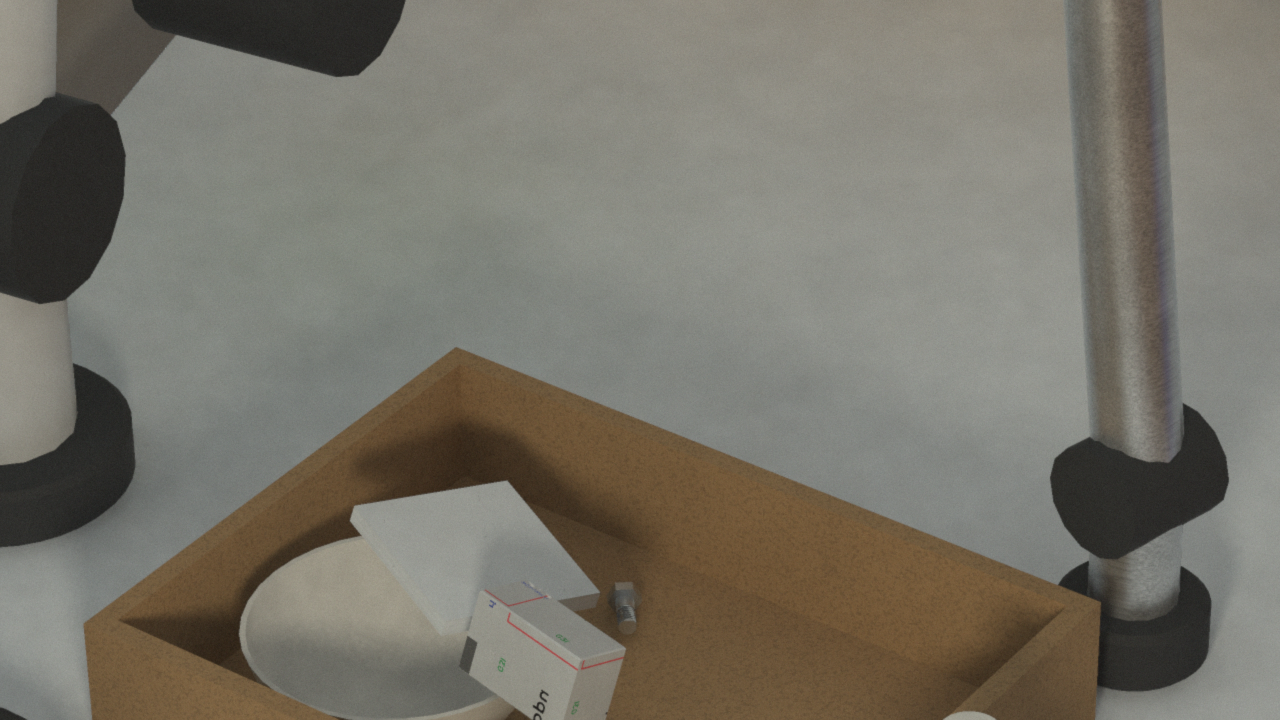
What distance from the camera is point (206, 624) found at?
2493mm

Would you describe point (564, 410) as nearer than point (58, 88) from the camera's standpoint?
Yes

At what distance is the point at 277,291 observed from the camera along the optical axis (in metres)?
2.812

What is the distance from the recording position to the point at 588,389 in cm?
272.5

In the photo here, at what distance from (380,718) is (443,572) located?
3.66 inches

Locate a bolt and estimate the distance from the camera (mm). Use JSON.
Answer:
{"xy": [625, 605], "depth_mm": 2532}

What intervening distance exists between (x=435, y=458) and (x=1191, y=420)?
0.418 meters

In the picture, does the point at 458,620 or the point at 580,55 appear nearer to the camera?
the point at 458,620

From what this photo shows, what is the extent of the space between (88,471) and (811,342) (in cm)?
42.2

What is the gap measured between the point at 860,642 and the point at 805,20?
2.121 feet

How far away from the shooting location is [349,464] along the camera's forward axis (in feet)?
8.382

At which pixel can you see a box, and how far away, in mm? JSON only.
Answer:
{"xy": [540, 655], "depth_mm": 2365}

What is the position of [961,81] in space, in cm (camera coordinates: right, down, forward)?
(19.5, -16.9, 299.9)

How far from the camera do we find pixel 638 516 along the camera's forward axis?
258.4 cm

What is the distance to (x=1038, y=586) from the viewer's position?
2.441 metres

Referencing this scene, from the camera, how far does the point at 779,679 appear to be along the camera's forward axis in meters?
2.499

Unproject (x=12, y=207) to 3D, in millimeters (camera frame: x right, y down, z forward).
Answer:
(-316, -77, 2487)

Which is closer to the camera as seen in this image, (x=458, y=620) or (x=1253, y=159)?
(x=458, y=620)

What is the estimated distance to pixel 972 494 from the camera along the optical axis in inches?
103.82
